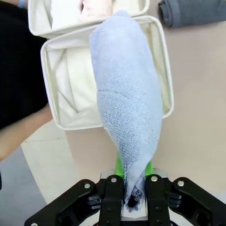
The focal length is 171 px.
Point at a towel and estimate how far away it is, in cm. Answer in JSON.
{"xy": [129, 110], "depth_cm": 13.8}
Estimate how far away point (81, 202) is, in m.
0.099
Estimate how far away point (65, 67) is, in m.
0.458
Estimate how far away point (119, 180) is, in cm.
11.3
